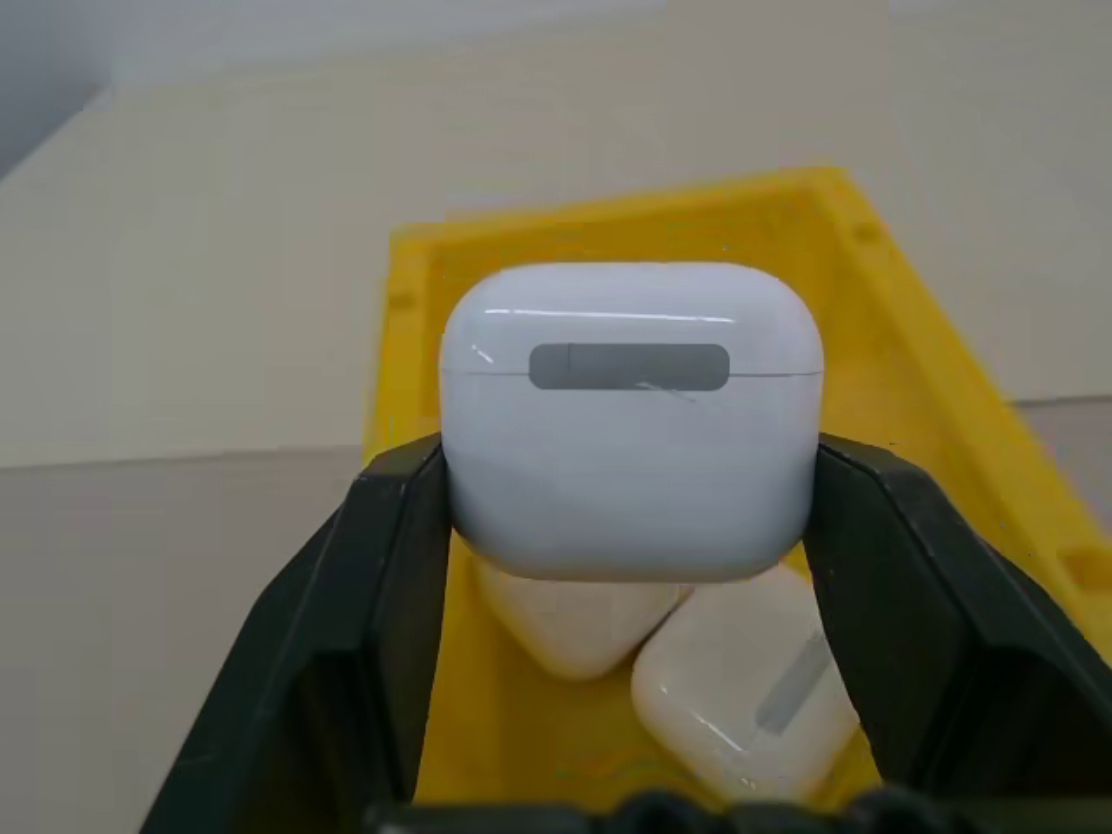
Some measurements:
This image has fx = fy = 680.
(1) Okay, so there's the yellow bin at pixel (902, 313). Is the white case at pixel (631, 417) farther from the camera than that, or closer?
Solution: Closer
(2) From the camera's view, to reach the yellow bin at pixel (902, 313), which way must the white case at pixel (631, 417) travel horizontally?
Solution: Right
(3) Does the white case at pixel (631, 417) span more than 0.9 in in width? (Y/N)
Solution: Y
